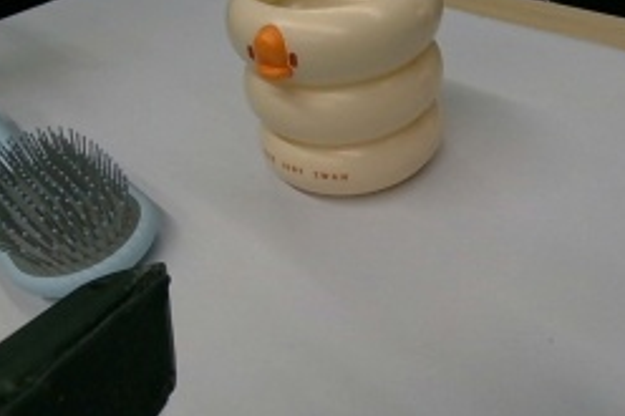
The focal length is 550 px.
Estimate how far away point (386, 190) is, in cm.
29.6
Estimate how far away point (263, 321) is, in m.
0.241
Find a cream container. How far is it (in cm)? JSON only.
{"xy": [336, 11], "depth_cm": 23.1}
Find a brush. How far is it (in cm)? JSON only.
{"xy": [56, 210], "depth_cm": 25.5}
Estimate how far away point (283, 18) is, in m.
0.230
